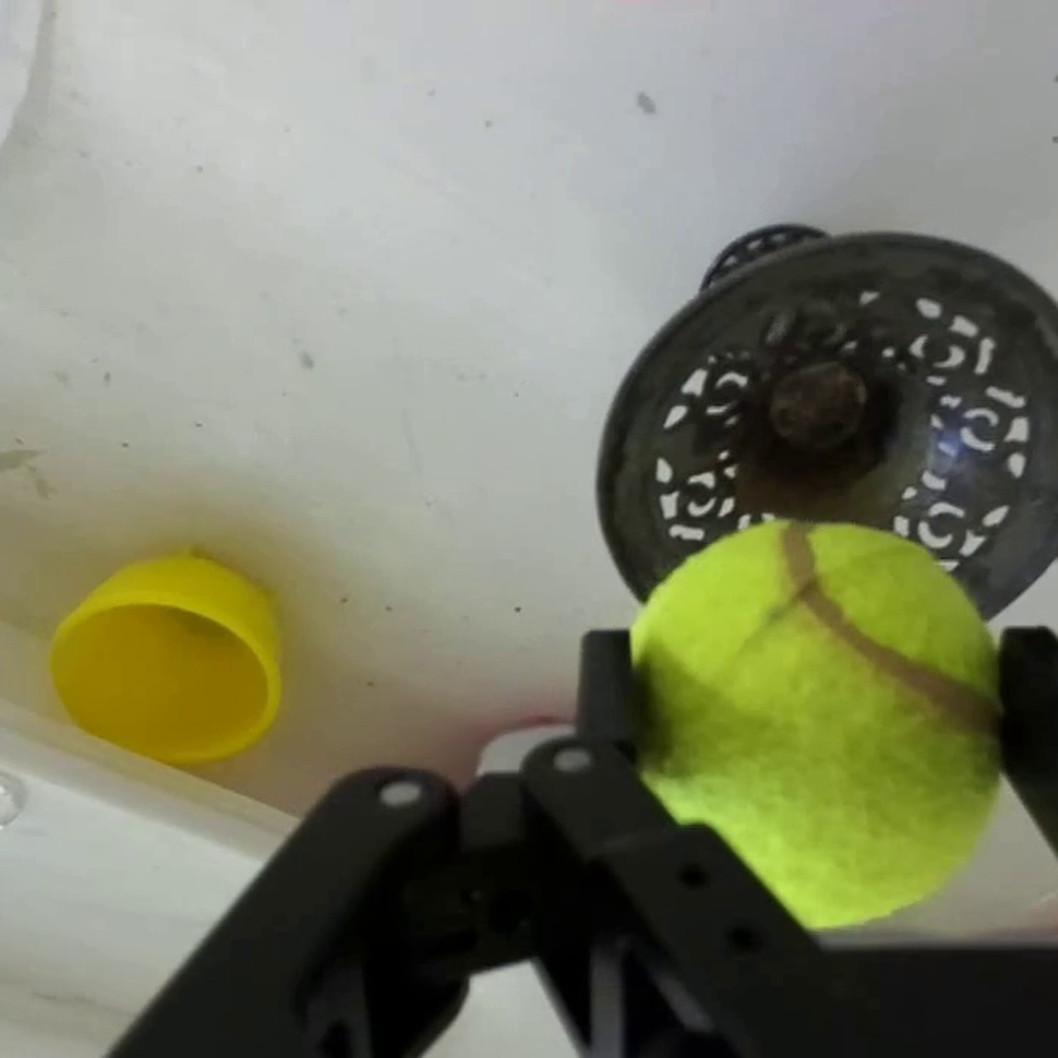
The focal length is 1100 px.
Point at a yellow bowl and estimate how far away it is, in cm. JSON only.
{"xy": [170, 662], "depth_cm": 31.6}
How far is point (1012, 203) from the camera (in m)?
0.263
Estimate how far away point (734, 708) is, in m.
0.153
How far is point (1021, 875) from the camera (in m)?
0.404
